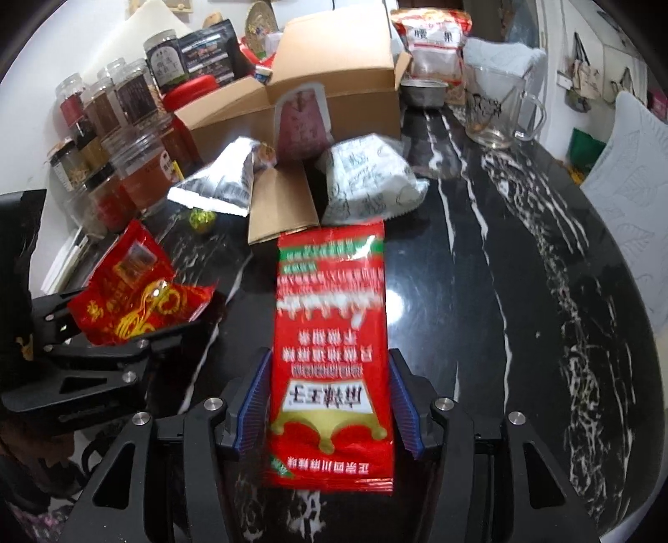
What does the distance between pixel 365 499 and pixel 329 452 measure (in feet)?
0.118

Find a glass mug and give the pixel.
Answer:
(497, 113)

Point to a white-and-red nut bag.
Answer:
(436, 42)

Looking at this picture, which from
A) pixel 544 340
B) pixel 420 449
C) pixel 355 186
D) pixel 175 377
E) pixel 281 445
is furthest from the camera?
pixel 355 186

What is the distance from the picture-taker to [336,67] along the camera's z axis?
0.323 meters

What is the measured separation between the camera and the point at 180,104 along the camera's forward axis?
0.281 m

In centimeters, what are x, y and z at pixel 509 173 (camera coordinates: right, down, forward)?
(20.2, -12.5, 21.5)

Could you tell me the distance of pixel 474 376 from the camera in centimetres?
11.2

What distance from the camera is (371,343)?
10.8 cm

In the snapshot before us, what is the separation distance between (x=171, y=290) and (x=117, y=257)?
0.150 ft

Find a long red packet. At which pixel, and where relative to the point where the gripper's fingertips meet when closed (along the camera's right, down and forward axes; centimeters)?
(332, 355), offset (0.1, -0.7, -2.2)

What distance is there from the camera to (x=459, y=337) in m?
0.127

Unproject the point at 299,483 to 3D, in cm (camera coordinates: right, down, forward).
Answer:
(-1.2, 8.0, 8.1)

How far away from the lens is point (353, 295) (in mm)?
119

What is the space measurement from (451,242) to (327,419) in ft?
0.472

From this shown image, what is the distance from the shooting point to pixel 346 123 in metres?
0.202

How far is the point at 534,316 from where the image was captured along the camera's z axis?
0.122m

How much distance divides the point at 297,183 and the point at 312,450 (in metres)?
0.171

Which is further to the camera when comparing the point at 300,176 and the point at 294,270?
the point at 300,176

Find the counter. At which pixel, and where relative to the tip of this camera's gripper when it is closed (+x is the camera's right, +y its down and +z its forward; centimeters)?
(522, 259), offset (14.0, -5.5, 1.9)

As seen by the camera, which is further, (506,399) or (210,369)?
(210,369)
